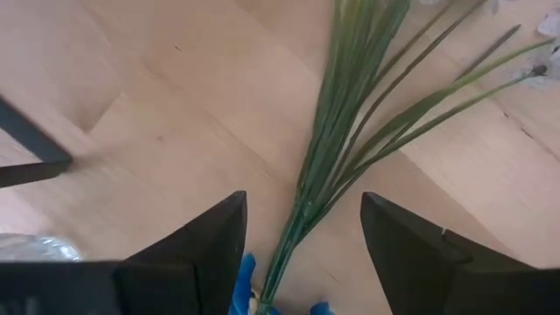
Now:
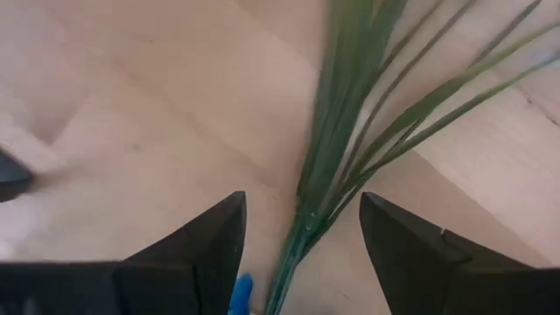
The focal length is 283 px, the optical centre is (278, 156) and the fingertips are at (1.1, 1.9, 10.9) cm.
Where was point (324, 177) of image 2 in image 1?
[322, 171]
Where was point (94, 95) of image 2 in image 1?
[126, 90]
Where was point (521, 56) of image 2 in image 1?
[497, 74]
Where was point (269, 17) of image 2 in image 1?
[279, 30]
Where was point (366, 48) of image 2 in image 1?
[363, 60]
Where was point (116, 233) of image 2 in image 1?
[138, 214]
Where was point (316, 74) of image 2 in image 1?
[318, 81]
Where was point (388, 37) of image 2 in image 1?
[383, 52]
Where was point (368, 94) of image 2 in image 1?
[365, 100]
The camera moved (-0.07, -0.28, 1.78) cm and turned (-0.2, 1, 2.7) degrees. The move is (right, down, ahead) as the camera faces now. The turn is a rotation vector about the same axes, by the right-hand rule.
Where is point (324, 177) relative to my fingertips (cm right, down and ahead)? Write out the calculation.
Same point in image 1: (322, 171)
Lens distortion: small
Without the rotation = (322, 171) rotated by (0.2, -1, -2.7) degrees = (318, 168)
Disparity in y = 168 - 177 = -9 px, too small to triangulate
Estimated depth ~ 11.8 cm
Right of the camera = (x - centre x) * depth / focal length = (324 - 278) * 11.8 / 283 = 1.9 cm
Down from the camera = (y - centre y) * depth / focal length = (177 - 156) * 11.8 / 283 = 0.9 cm
Offset = (right, down, depth) - fingertips = (1.9, 0.9, 11.8) - (1.1, 1.9, 10.9) = (0.8, -1.0, 0.9) cm
If I closed now, would that point be between the fingertips? maybe
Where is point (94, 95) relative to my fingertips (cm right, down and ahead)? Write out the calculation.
Same point in image 1: (126, 90)
Lens distortion: small
Without the rotation = (126, 90) rotated by (0.2, -1, -2.7) degrees = (116, 96)
Disparity in x = 116 - 94 = 22 px
Pixels from centre = 116 - 278 = -162 px
Depth = (focal length * move right - pixels from centre * move ahead) / disparity = (283 * (-0.07) - (-162) * 1.78) / 22 = (-19.81 - (-288.36)) / 22 = 268.55 / 22 = 12.2 cm
Right of the camera = (x - centre x) * depth / focal length = (94 - 278) * 12.2 / 283 = -7.9 cm
Down from the camera = (y - centre y) * depth / focal length = (95 - 156) * 12.2 / 283 = -2.6 cm
Offset = (right, down, depth) - fingertips = (-7.9, -2.6, 12.2) - (1.1, 1.9, 10.9) = (-9.0, -4.5, 1.3) cm
If I closed now, would that point be between the fingertips? no
